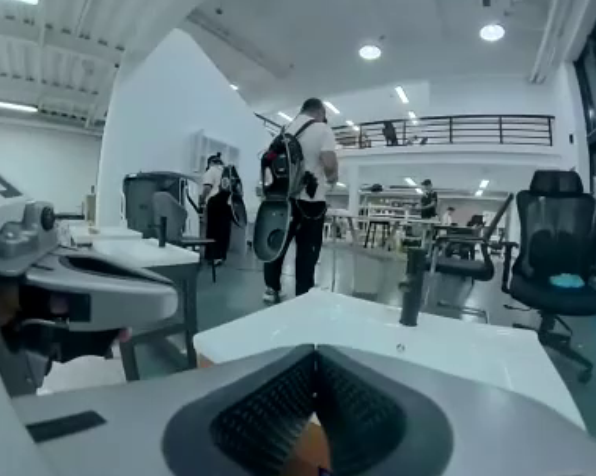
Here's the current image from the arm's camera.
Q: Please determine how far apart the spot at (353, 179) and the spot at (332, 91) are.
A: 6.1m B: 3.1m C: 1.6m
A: B
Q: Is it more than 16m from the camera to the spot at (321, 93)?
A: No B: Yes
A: A
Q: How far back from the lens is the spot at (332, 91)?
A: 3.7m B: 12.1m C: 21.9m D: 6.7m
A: D
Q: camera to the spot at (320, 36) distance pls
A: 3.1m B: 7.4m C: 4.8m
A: C
